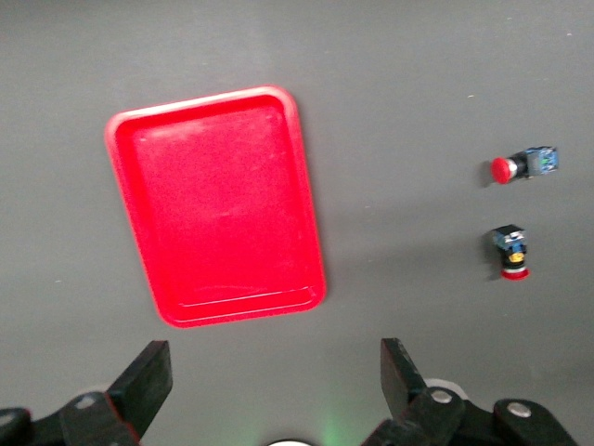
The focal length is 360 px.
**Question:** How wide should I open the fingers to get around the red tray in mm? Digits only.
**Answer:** 268

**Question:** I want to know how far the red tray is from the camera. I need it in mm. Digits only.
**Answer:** 531

